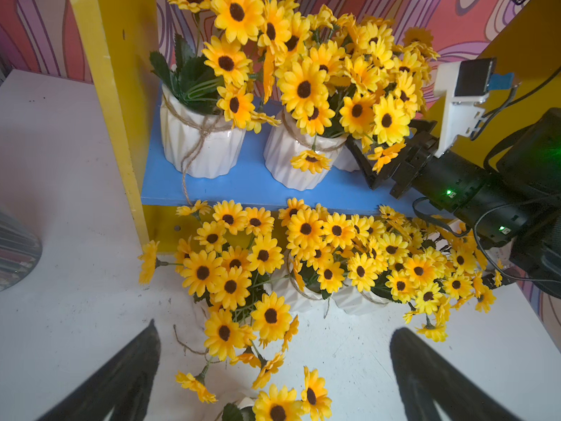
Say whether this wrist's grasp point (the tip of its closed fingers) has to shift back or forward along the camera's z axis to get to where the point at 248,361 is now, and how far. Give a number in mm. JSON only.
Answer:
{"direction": "forward", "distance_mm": 138}

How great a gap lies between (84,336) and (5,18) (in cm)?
51.3

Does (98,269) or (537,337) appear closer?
(98,269)

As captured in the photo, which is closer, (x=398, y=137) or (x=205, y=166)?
(x=398, y=137)

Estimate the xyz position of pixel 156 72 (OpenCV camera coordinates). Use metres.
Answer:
(-0.101, -0.106, 0.187)

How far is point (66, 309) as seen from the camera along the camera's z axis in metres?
0.280

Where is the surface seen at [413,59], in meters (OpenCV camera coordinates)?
(0.132, -0.140, 0.236)

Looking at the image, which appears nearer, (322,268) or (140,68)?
(140,68)

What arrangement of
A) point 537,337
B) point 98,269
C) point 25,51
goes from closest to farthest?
point 98,269
point 25,51
point 537,337

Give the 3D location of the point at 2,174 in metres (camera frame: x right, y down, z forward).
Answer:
(-0.402, -0.049, 0.326)

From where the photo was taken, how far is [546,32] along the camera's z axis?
12.69 inches

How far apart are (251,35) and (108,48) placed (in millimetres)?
86

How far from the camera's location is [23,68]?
0.438 meters

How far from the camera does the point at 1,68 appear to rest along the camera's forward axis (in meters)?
0.412

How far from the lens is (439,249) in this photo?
0.404m

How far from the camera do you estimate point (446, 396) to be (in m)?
0.068

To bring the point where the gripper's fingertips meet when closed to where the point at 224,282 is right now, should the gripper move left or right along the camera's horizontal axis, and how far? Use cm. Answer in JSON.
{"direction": "left", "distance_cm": 4.9}

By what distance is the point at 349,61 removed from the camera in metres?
0.205

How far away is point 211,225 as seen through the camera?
0.250 metres

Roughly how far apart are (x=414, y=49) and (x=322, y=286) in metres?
0.258

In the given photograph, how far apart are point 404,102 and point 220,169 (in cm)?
19.5

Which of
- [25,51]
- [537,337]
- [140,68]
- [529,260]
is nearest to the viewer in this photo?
[140,68]

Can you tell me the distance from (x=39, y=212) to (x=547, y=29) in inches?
28.78

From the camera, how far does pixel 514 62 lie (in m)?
0.353

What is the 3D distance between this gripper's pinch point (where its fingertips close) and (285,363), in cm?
28.2

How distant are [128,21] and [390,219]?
346mm

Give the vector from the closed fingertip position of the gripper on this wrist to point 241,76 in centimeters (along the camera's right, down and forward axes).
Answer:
(-2.7, -14.5, 8.2)
